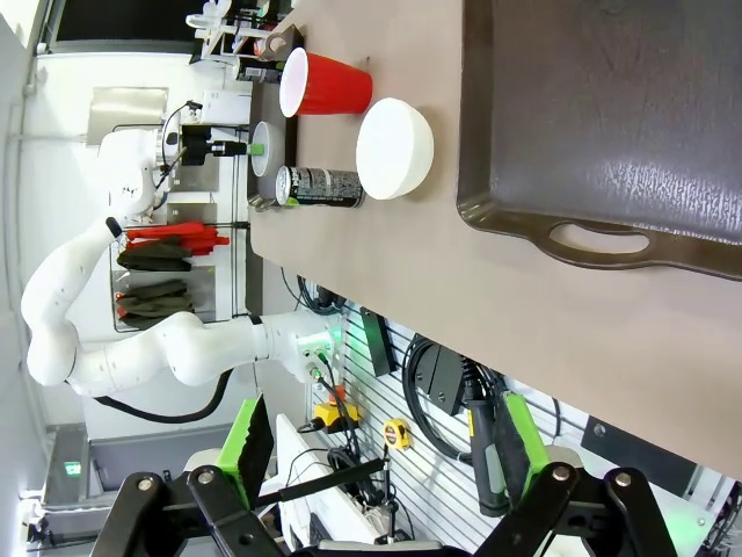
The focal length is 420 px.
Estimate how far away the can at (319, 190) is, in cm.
56.0
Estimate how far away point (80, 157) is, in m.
3.154
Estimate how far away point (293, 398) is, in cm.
348.2
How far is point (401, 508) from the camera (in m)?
0.813
